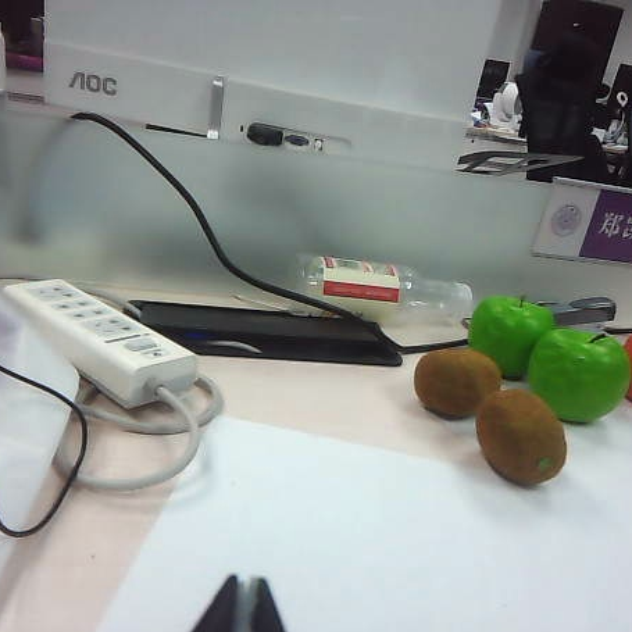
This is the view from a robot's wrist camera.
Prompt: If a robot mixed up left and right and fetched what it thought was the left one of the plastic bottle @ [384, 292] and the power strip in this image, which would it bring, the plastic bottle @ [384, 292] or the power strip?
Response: The plastic bottle

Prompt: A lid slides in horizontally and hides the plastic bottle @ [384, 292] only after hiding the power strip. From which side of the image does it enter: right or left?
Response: Left

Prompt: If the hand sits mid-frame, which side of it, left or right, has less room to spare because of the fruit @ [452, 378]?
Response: Right

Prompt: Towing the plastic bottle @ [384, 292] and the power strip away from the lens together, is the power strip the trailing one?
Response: Yes

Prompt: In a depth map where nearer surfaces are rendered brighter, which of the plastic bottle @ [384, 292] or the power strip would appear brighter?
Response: The power strip

